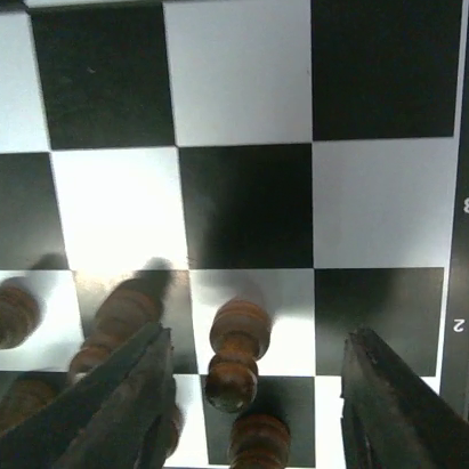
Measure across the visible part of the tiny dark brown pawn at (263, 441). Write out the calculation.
True span ≈ 1.6 cm
Edge pixels: (231, 441), (290, 441)
Span in the image = 290 − 231 = 59 px
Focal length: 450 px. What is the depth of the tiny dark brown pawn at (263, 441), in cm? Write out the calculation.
Depth = focal length × true span ÷ span in the image = 450 × 1.6 ÷ 59 = 12.2 cm
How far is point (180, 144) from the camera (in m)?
0.105
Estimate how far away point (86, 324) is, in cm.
12.0
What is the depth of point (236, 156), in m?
0.104
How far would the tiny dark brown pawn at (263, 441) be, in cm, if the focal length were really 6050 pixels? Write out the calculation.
Depth = focal length × true span ÷ span in the image = 6050 × 1.6 ÷ 59 = 164.1 cm
